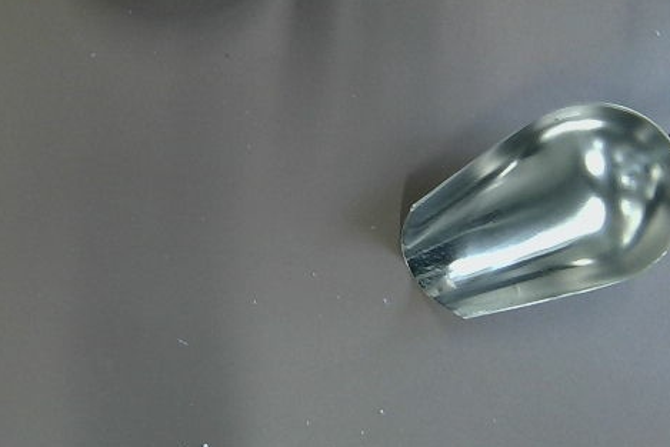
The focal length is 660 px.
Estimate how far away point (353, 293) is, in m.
0.380
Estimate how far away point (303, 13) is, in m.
0.387
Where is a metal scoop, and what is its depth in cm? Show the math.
Pixel: (563, 210)
Opposite edges: (558, 110), (602, 284)
Size in pixels = sqrt((602 - 558)^2 + (284 - 110)^2) = 179 px
True size: about 9.8 cm
Depth = focal length * true size / size in pixels = 660 * 9.8 / 179 = 36.1 cm
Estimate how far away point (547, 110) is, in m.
0.385
